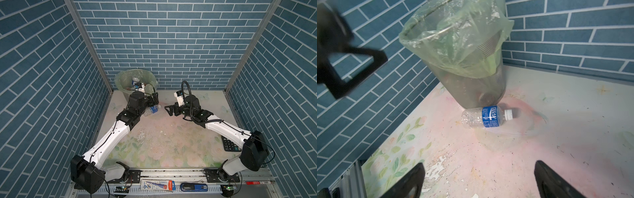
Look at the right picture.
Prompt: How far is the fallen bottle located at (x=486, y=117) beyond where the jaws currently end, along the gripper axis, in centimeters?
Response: 22.0

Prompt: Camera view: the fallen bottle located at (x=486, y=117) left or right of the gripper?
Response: right

